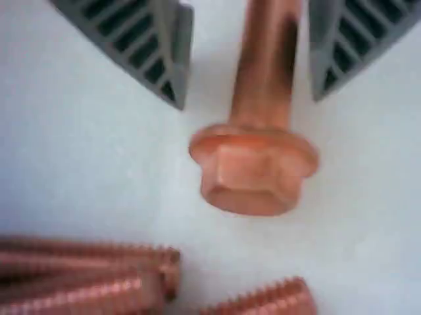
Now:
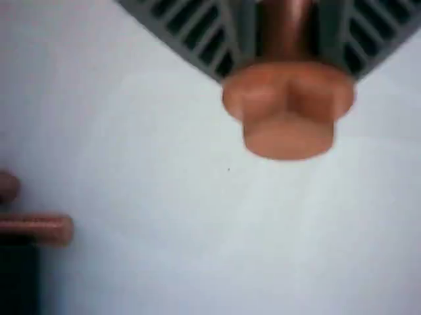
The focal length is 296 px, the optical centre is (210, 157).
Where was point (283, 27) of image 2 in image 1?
moved
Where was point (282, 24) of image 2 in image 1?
moved
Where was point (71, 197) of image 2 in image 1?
out of view
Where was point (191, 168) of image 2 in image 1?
[72, 208]
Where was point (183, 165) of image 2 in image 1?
[60, 206]
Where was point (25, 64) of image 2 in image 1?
out of view
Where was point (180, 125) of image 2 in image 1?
[30, 155]
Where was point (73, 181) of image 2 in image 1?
out of view
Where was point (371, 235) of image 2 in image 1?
[356, 219]
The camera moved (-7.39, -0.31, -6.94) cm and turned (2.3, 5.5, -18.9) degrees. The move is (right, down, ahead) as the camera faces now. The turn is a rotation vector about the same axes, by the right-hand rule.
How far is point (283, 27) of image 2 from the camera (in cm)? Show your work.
Match in image 1: it moved, so can't triangulate
Estimated depth ~ 7.1 cm
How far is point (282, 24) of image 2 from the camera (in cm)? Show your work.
Match in image 1: it moved, so can't triangulate
Estimated depth ~ 7.1 cm
